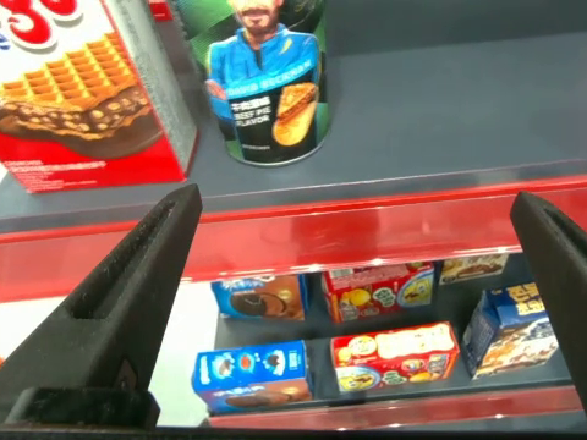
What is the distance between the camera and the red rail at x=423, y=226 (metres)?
approx. 0.214 metres
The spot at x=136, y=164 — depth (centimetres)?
approx. 22.7 centimetres
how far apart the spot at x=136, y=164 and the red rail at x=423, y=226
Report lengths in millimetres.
approx. 162 millimetres
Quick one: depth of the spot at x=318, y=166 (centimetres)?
approx. 22.5 centimetres
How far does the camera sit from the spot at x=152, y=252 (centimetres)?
approx. 9.8 centimetres
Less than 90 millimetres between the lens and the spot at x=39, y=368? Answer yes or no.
yes
